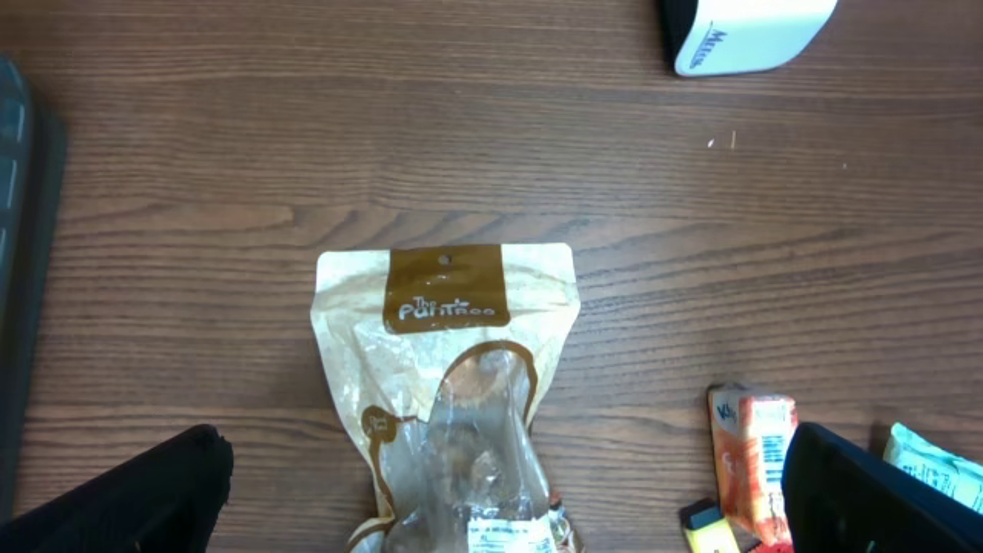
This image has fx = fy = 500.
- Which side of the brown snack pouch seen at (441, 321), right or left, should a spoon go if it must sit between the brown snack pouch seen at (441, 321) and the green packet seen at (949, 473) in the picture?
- Right.
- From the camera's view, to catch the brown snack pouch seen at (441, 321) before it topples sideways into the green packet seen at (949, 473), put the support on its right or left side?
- Right.
